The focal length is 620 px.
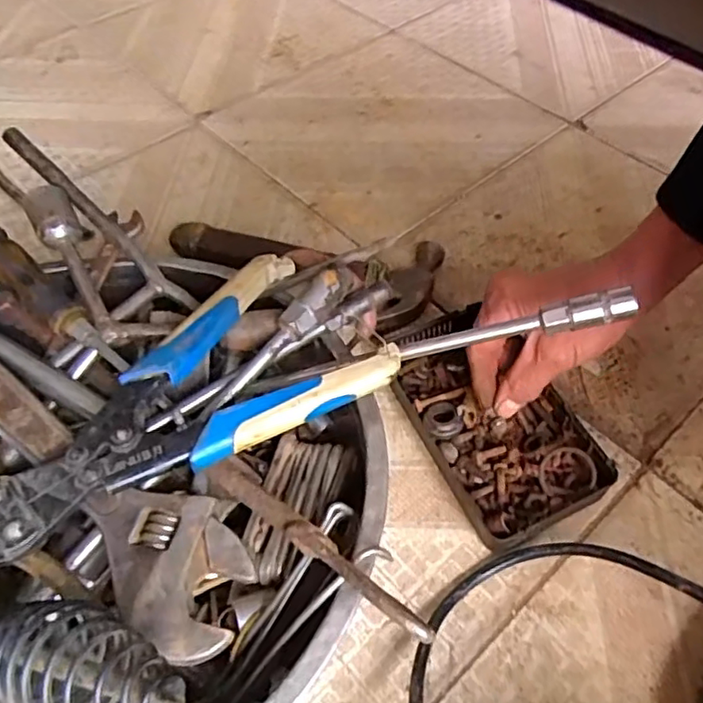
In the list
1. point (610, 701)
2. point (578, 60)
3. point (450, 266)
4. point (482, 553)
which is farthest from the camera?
point (578, 60)

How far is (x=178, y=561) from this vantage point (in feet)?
0.898

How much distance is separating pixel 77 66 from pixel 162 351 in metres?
0.702

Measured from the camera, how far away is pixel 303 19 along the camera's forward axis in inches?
34.63

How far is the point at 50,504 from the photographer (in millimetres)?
287

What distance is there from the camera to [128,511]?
0.954ft

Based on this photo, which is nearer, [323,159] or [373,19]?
[323,159]

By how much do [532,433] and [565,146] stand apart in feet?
1.224

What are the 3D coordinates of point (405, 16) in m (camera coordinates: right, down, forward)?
(0.077, -0.468, 0.872)

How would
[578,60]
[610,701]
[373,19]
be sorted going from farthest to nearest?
[373,19], [578,60], [610,701]

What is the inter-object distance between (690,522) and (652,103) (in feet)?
1.739

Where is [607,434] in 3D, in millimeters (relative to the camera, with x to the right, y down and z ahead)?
(196, 63, 458)

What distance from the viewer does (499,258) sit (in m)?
0.572

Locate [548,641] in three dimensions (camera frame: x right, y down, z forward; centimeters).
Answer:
(12.4, 18.2, 37.9)

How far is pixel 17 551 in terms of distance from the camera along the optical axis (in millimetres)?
273

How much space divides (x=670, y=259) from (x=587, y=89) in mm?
478

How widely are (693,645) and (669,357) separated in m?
0.226

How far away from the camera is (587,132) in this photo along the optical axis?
2.213 feet

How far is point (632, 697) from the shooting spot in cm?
35.5

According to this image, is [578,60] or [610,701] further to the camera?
[578,60]

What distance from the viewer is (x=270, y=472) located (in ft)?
1.199

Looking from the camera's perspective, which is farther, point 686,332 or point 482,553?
point 686,332

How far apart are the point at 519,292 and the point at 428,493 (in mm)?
159
